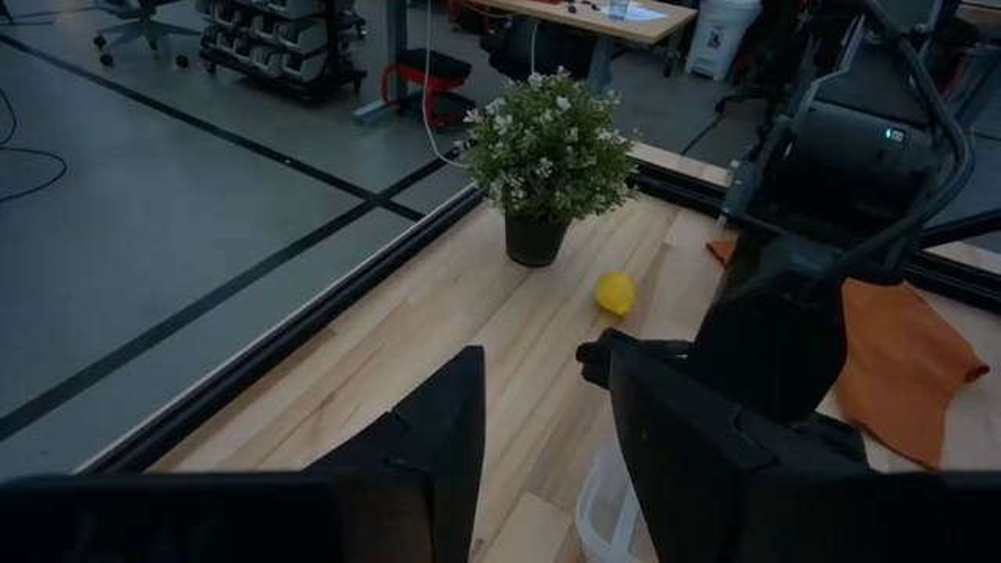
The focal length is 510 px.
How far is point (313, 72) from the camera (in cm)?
305.4
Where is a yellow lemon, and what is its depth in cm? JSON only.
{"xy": [617, 288], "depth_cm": 56.1}
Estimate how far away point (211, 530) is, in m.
0.04
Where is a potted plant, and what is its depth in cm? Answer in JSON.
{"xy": [548, 154], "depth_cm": 50.5}
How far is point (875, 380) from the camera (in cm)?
51.6
